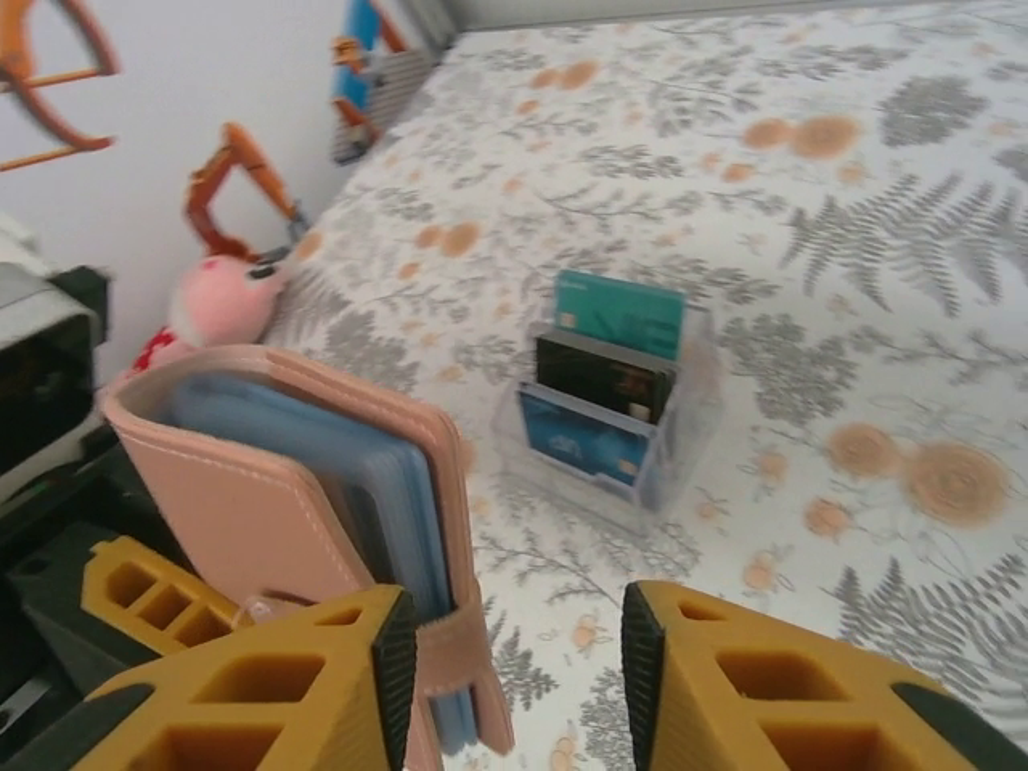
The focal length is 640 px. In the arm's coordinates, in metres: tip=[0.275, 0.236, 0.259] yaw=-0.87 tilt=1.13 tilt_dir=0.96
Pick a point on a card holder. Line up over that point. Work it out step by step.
Card holder: at (254, 522)
Spot straight below the gripper: (783, 747)
Error right in the picture: about -0.053 m
Error up in the picture: about 0.021 m
Picture right, in the arm's axes = (cos(yaw), sin(yaw)) = (cos(-0.87), sin(-0.87)) = (0.645, -0.764)
Picture up, in the arm's axes = (-sin(yaw), cos(yaw)) = (0.764, 0.645)
Move = error right * picture right + error up * picture up = -0.053 * (0.645, -0.764) + 0.021 * (0.764, 0.645) = (-0.018, 0.054) m
Goal = tip + move = (0.275, 0.236) + (-0.018, 0.054) = (0.257, 0.290) m
Distance to move = sqrt((-0.018)^2 + 0.054^2) = 0.057 m
Already lined up (within 0.02 m)? 0.057 >= 0.02, so no
